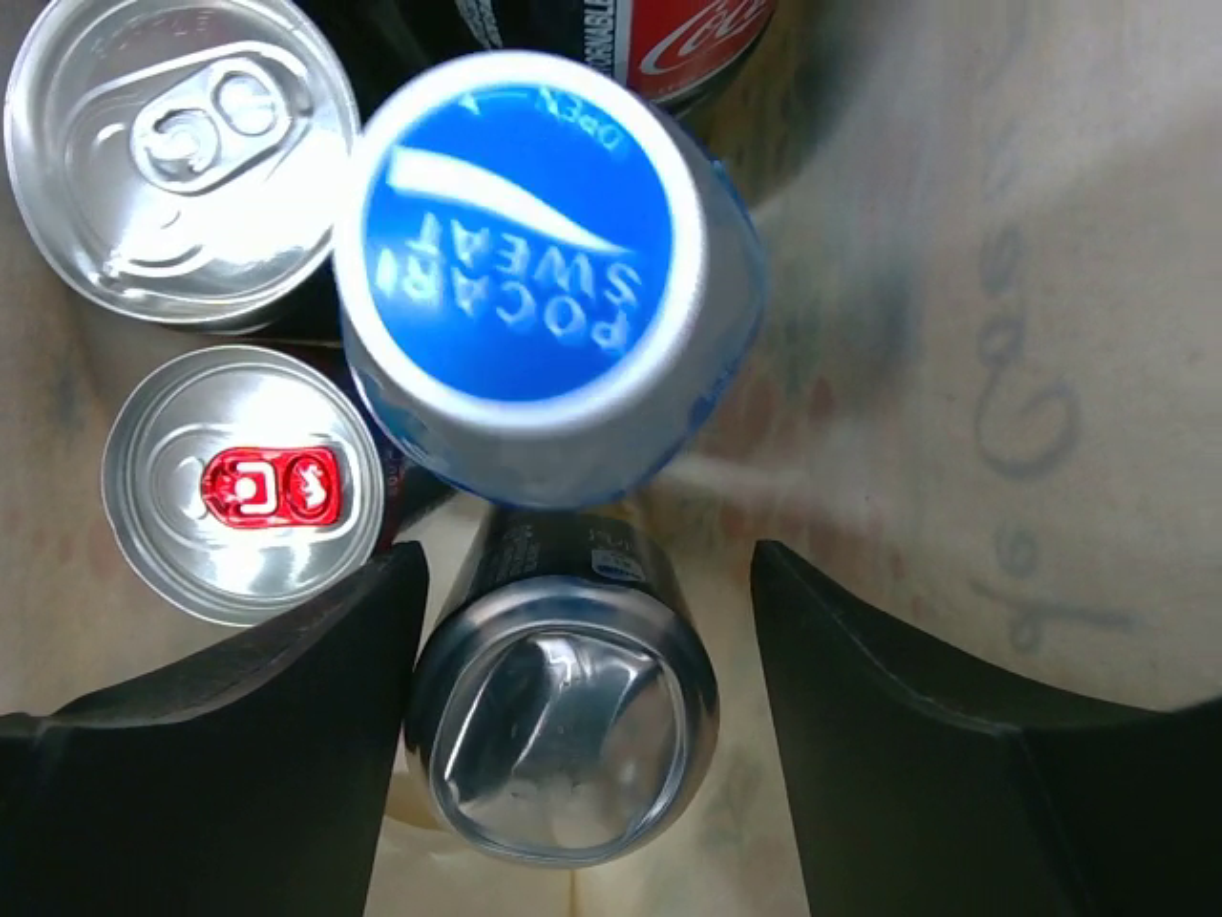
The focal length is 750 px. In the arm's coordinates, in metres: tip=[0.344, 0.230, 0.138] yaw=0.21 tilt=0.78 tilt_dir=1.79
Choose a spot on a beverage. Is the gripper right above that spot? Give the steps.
Beverage: at (180, 134)
Spot straight below the gripper: (585, 561)
Gap right in the image: about -0.060 m
Gap up in the image: about 0.073 m
Image right, in the arm's axes = (cos(yaw), sin(yaw)) = (cos(0.21), sin(0.21)) = (0.978, 0.208)
Image up, in the arm's axes = (-sin(yaw), cos(yaw)) = (-0.208, 0.978)
Move = gap right * image right + gap up * image up = -0.060 * (0.978, 0.208) + 0.073 * (-0.208, 0.978) = (-0.074, 0.059) m
New position = tip + move = (0.344, 0.230) + (-0.074, 0.059) = (0.270, 0.289) m
Distance to move = sqrt((-0.074)^2 + 0.059^2) = 0.095 m
Lined up (within 0.02 m)? 0.095 >= 0.02, so no
